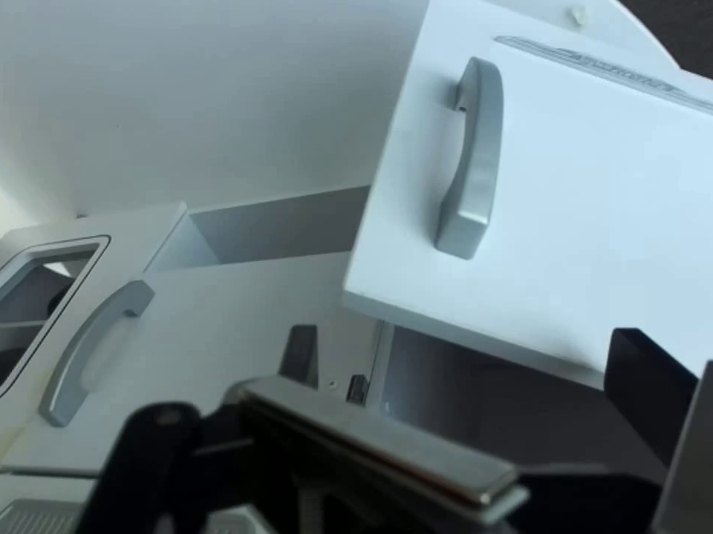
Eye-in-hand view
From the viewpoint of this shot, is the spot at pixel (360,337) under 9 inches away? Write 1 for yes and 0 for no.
0
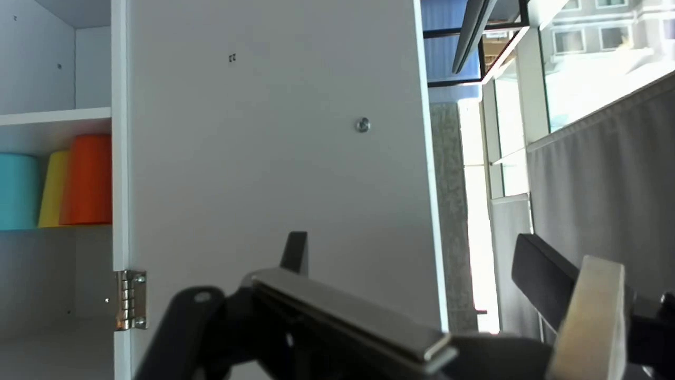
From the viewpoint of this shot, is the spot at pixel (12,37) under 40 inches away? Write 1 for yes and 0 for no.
1
